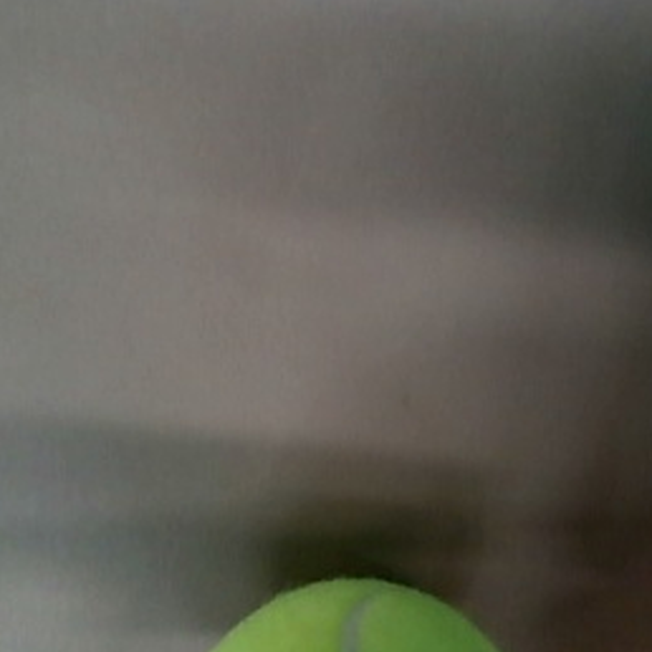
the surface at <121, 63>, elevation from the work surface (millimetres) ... 0
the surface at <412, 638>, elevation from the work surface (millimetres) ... 34
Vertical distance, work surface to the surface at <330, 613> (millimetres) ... 30
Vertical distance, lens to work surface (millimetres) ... 150
